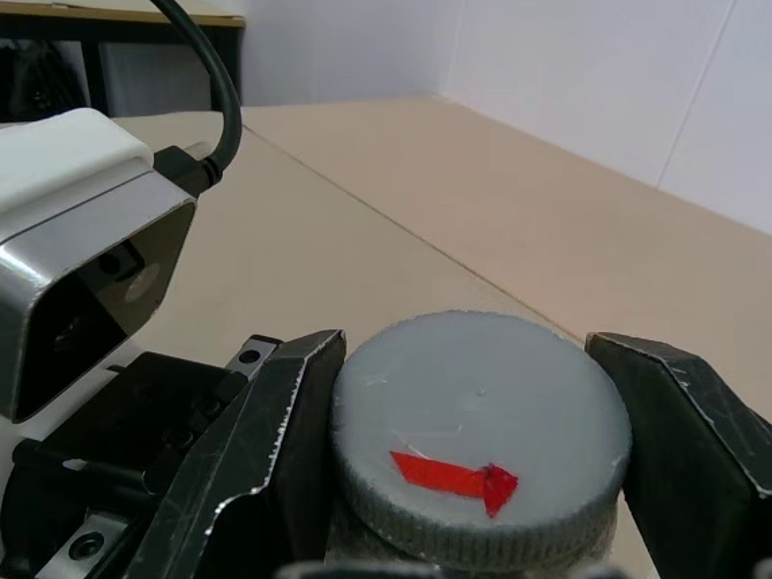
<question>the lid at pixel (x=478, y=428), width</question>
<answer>roughly 4.3 centimetres</answer>
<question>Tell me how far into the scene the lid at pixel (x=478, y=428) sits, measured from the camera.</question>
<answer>roughly 7.6 centimetres</answer>
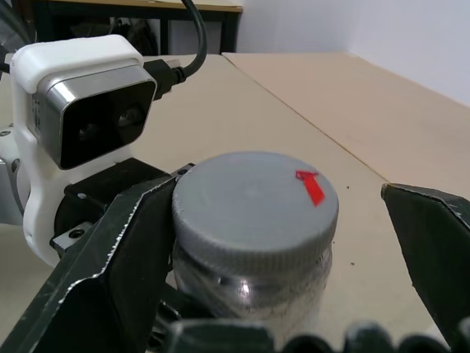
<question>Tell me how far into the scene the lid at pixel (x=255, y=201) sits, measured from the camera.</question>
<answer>roughly 8.6 centimetres</answer>
